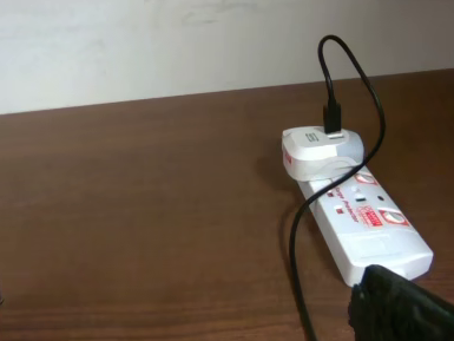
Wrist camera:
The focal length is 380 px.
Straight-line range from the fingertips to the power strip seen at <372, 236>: 24.5 centimeters.
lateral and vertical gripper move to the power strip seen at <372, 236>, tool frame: 14.5 centimeters right and 11.4 centimeters down.
